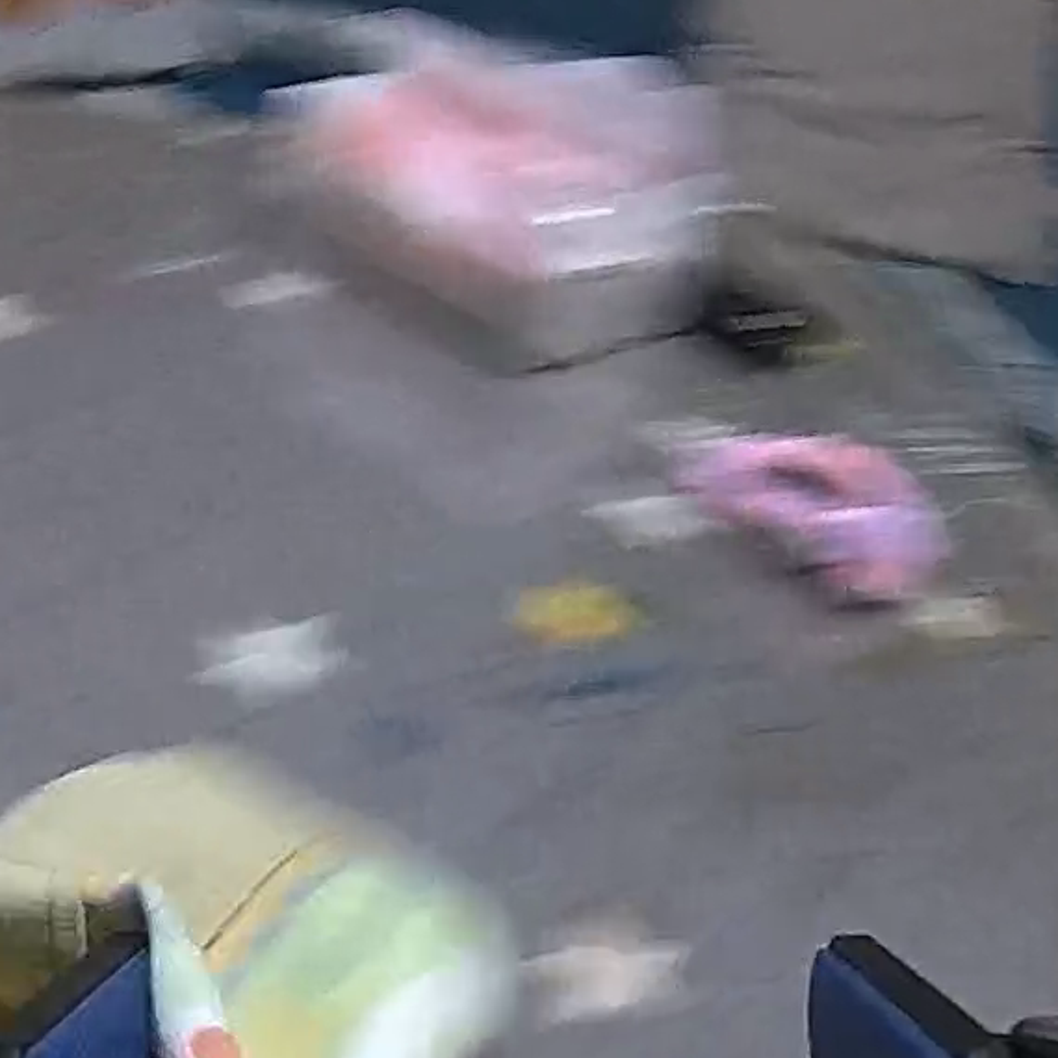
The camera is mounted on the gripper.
Input: The pink tissue box located at <511, 214> — real length in centimetres?
Output: 14.8 cm.
Input: Camera-to-purple scrunchie located at <817, 492> range in centimetres?
Output: 39.1 cm.
